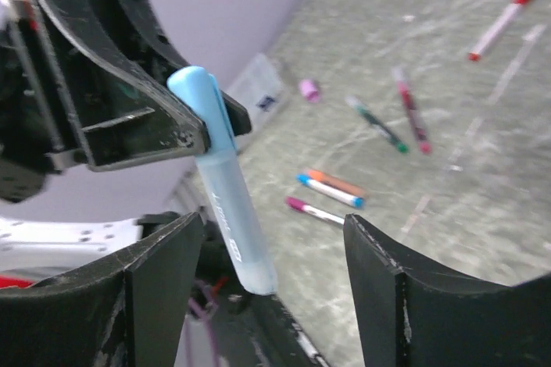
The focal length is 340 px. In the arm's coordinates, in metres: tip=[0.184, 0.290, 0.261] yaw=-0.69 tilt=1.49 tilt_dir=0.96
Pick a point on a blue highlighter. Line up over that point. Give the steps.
Blue highlighter: pixel (191, 82)
Going straight down, the gripper lands at: (473, 311)
Error right in the picture ~ -0.006 m
Error up in the picture ~ 0.054 m
Picture right, in the arm's axes = (cos(yaw), sin(yaw)) = (cos(-0.69), sin(-0.69)) = (0.771, -0.637)
Picture up, in the arm's axes = (-sin(yaw), cos(yaw)) = (0.637, 0.771)
Move = error right * picture right + error up * picture up = -0.006 * (0.771, -0.637) + 0.054 * (0.637, 0.771) = (0.030, 0.045) m
New position = tip + move = (0.184, 0.290) + (0.030, 0.045) = (0.214, 0.335) m
Length of the move = sqrt(0.030**2 + 0.045**2) = 0.054 m
Lined up before moving (within 0.02 m)? 0.054 >= 0.02, so no
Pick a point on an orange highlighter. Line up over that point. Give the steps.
Orange highlighter: pixel (316, 175)
Going straight down, the gripper lands at: (473, 311)
Error right in the picture ~ -0.153 m
Error up in the picture ~ 0.206 m
Picture right, in the arm's axes = (cos(yaw), sin(yaw)) = (cos(-0.69), sin(-0.69)) = (0.771, -0.637)
Picture up, in the arm's axes = (-sin(yaw), cos(yaw)) = (0.637, 0.771)
Move = error right * picture right + error up * picture up = -0.153 * (0.771, -0.637) + 0.206 * (0.637, 0.771) = (0.013, 0.256) m
New position = tip + move = (0.184, 0.290) + (0.013, 0.256) = (0.197, 0.546) m
Length of the move = sqrt(0.013**2 + 0.256**2) = 0.256 m
Lined up before moving (within 0.02 m)? 0.256 >= 0.02, so no
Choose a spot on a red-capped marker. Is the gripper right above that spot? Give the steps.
Red-capped marker: pixel (511, 11)
Going straight down, the gripper lands at: (473, 311)
Error right in the picture ~ 0.133 m
Error up in the picture ~ 0.304 m
Picture right, in the arm's axes = (cos(yaw), sin(yaw)) = (cos(-0.69), sin(-0.69)) = (0.771, -0.637)
Picture up, in the arm's axes = (-sin(yaw), cos(yaw)) = (0.637, 0.771)
Move = error right * picture right + error up * picture up = 0.133 * (0.771, -0.637) + 0.304 * (0.637, 0.771) = (0.296, 0.150) m
New position = tip + move = (0.184, 0.290) + (0.296, 0.150) = (0.480, 0.440) m
Length of the move = sqrt(0.296**2 + 0.150**2) = 0.332 m
Lined up (within 0.02 m)? 0.332 >= 0.02, so no
